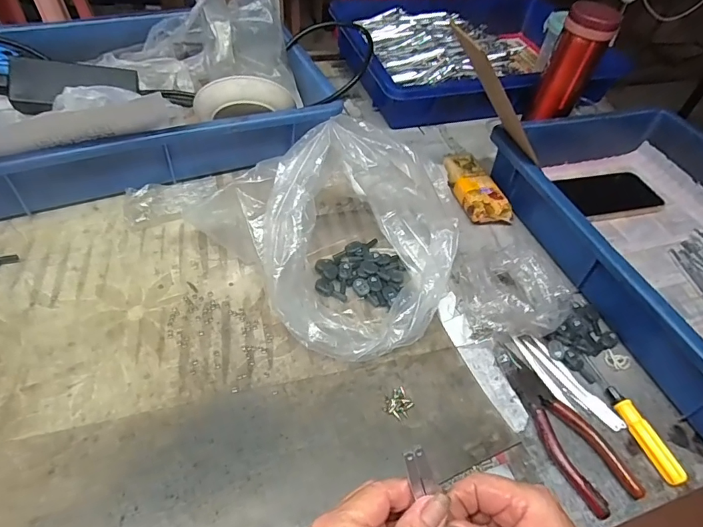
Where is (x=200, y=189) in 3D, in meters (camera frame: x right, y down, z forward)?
(-0.167, -0.082, 0.491)

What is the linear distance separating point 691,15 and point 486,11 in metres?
1.515

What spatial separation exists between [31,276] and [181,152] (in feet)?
0.633

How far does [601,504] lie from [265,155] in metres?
0.474

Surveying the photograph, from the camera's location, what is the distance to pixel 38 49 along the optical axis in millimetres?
559

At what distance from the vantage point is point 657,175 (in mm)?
623

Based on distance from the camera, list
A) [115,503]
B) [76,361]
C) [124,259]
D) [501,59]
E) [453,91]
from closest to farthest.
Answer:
1. [115,503]
2. [76,361]
3. [124,259]
4. [453,91]
5. [501,59]

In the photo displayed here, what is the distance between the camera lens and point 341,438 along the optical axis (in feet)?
1.168

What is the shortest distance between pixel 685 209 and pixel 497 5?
0.622 meters

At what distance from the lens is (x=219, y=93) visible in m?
0.486

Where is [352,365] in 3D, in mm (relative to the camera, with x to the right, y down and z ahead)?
(1, 92, 402)

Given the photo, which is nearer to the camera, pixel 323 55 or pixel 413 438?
pixel 413 438

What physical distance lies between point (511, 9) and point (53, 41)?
862 mm

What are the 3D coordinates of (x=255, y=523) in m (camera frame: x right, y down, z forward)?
(-0.068, 0.182, 0.311)

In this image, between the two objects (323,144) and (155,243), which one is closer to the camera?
(323,144)

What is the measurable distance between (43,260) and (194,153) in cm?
18.8

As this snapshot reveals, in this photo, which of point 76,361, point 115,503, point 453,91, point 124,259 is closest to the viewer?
point 115,503

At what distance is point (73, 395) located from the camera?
0.358 metres

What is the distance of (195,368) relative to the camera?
384 millimetres

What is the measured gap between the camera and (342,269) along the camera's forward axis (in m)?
0.456

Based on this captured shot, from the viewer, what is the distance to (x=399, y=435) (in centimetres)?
36.1

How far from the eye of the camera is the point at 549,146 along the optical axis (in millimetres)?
625

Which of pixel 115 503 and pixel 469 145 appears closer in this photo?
pixel 115 503
